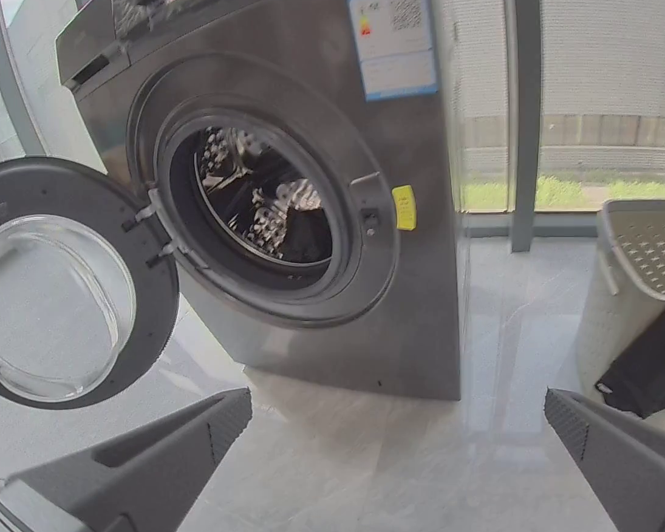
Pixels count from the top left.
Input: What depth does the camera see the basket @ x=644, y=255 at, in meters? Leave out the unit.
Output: 0.448
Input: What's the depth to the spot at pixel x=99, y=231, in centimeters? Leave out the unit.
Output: 46.6
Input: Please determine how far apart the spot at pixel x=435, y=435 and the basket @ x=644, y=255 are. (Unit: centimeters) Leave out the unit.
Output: 56.8
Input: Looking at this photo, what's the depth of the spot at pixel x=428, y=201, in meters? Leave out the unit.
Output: 0.321
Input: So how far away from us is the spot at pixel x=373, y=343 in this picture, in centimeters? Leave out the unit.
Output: 53.7
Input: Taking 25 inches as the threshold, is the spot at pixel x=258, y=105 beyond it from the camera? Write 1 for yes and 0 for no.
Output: 0
